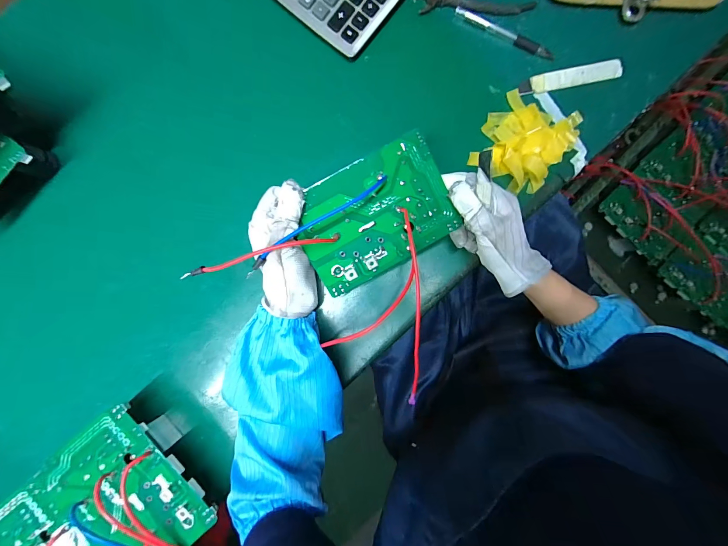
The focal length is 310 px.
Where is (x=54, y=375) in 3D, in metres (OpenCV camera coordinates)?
(-0.395, 0.131, 0.396)

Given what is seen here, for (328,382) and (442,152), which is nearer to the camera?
(328,382)

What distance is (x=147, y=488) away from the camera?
31.2 centimetres

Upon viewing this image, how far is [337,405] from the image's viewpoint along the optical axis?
321 millimetres

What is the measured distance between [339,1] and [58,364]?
22.55 inches

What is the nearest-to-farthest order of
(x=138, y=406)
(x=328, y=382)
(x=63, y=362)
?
(x=328, y=382) → (x=138, y=406) → (x=63, y=362)

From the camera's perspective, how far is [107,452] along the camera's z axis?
0.313 m

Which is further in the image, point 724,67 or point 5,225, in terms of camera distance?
point 724,67

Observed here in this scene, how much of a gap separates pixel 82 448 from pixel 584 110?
0.684m

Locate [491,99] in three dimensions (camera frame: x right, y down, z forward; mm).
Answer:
(159, -216, 387)

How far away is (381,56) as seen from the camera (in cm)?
38.7

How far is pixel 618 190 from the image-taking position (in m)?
0.606

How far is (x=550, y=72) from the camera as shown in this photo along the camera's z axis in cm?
39.0

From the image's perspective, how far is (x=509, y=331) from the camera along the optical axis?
1.507 feet

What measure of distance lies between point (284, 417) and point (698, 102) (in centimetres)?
96.8

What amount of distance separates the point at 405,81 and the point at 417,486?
43.5 centimetres

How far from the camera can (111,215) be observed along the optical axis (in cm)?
41.6

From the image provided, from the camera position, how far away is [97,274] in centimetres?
42.0

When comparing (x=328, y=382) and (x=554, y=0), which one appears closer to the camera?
(x=328, y=382)

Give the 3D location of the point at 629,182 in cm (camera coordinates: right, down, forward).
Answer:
(50.9, -17.4, 59.5)

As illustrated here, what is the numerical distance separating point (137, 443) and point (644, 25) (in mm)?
775

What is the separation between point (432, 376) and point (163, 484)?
13.43 inches

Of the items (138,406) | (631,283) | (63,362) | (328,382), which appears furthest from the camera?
(631,283)
